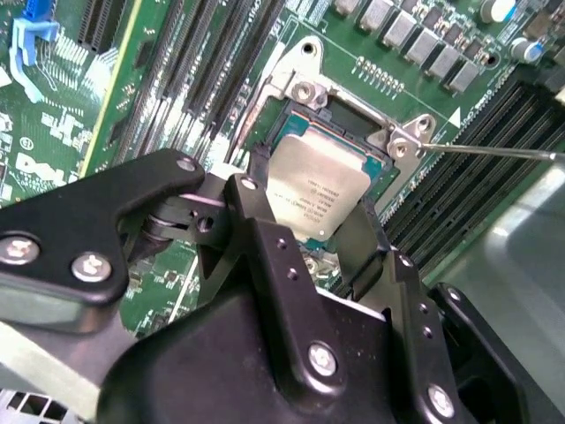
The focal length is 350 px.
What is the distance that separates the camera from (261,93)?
0.436ft

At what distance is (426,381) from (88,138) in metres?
0.144

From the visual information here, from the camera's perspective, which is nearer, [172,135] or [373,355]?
[373,355]

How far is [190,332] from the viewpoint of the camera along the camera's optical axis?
6.1 cm

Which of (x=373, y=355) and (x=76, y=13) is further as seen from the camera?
(x=76, y=13)

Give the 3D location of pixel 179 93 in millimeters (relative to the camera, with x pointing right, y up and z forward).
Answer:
(-38, 44, 131)

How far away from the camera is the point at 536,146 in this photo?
14.5 centimetres

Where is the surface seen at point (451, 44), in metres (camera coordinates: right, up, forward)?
(0.062, 0.060, 0.125)

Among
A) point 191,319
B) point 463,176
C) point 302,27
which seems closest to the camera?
point 191,319

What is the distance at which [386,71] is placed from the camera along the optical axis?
13.1 centimetres

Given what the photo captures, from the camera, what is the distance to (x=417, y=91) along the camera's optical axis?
13.6 cm

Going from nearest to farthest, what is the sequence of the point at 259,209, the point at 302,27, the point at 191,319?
the point at 191,319 < the point at 259,209 < the point at 302,27

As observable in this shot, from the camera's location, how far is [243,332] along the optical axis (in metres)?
0.066

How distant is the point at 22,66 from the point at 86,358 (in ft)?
0.400

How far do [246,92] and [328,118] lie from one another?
34mm

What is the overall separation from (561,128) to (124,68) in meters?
0.165

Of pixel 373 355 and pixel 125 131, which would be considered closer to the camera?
pixel 373 355

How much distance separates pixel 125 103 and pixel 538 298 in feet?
0.572

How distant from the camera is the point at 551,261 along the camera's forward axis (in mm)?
141

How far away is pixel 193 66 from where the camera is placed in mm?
127

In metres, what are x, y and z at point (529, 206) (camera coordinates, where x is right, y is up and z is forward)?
(0.115, 0.002, 0.160)

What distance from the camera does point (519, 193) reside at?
0.527 ft

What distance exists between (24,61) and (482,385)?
0.170 metres
